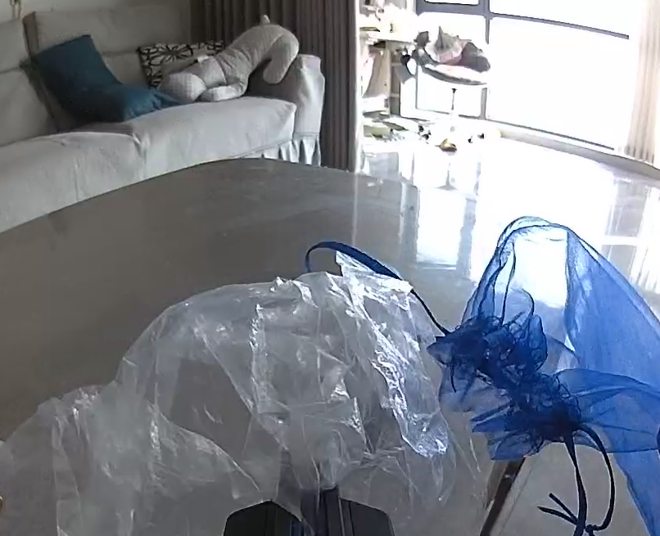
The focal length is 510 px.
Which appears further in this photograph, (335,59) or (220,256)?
(335,59)

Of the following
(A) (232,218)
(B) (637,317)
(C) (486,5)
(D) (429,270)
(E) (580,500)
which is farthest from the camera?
(C) (486,5)

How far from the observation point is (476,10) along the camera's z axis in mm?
3524

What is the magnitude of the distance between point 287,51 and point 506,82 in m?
2.315

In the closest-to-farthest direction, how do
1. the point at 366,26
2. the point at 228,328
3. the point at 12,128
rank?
1. the point at 228,328
2. the point at 12,128
3. the point at 366,26

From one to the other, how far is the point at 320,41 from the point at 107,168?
1.292 m

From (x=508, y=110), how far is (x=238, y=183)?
138.60 inches

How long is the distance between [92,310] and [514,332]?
15.07 inches

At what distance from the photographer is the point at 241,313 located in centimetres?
12.6

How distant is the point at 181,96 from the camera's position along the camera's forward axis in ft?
5.967

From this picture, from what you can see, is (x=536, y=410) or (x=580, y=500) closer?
(x=536, y=410)

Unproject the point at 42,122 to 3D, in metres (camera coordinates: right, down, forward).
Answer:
(-1.096, -0.612, 1.679)

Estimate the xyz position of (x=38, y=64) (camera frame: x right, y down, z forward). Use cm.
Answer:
(-113.4, -87.1, 166.5)

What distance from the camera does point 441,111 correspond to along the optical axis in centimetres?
372.4

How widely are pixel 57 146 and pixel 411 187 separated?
1.089m

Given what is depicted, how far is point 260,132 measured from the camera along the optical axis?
6.187 ft

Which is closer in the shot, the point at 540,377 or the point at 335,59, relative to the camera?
the point at 540,377

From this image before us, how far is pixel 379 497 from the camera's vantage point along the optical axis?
0.343ft

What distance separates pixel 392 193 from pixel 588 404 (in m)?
0.618

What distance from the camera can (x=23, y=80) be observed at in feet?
5.333

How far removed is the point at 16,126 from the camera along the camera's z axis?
1.593 m

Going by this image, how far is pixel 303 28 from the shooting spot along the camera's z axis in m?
2.230

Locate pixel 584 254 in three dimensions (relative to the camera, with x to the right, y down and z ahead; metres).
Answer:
(0.084, -0.007, 0.152)
